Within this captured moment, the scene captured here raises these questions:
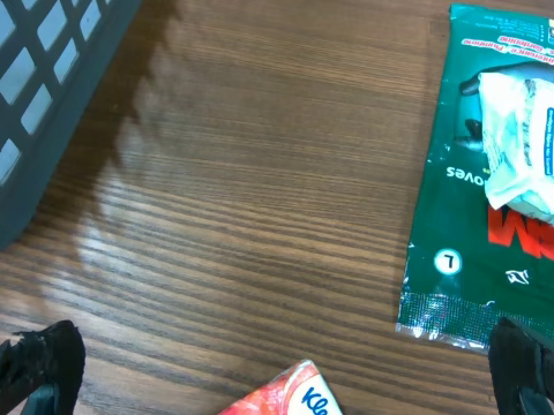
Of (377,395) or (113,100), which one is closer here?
(377,395)

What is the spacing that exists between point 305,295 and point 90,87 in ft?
0.655

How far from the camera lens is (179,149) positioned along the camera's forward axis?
25.3 centimetres

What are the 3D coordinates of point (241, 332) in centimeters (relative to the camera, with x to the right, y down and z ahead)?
(-1.9, 6.7, 20.1)

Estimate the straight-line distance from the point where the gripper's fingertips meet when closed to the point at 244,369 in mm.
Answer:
111

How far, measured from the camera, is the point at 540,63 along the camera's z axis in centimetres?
27.8

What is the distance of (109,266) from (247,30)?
21.7cm

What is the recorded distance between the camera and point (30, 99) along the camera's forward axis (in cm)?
19.2

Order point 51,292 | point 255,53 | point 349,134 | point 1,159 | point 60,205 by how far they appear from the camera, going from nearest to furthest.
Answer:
point 1,159
point 51,292
point 60,205
point 349,134
point 255,53

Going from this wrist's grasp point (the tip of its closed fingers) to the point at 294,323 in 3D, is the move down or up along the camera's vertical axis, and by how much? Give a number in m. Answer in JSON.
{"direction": "down", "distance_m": 0.029}

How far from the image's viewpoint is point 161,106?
26.9cm

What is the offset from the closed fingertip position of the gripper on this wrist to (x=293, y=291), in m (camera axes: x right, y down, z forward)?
(0.006, 0.013, 0.117)

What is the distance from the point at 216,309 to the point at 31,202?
0.406 ft

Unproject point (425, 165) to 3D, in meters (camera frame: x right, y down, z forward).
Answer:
(0.101, -0.029, 0.250)

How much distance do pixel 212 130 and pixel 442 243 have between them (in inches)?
6.57

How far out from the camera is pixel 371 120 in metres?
0.272

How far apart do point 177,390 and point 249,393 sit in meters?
0.038

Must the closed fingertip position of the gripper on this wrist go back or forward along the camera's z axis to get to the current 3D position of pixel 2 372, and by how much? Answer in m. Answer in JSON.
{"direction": "back", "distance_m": 0.025}

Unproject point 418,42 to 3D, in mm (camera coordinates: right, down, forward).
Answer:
(122, -143, 317)

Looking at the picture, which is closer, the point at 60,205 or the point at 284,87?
the point at 60,205

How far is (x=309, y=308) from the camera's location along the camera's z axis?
208 millimetres

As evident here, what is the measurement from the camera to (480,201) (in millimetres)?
229

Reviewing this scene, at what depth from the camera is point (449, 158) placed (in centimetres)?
24.7

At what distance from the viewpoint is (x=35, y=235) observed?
0.726 feet

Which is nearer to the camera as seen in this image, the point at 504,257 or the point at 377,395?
the point at 377,395

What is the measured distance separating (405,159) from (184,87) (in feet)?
0.554

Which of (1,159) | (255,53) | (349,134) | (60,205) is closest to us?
(1,159)
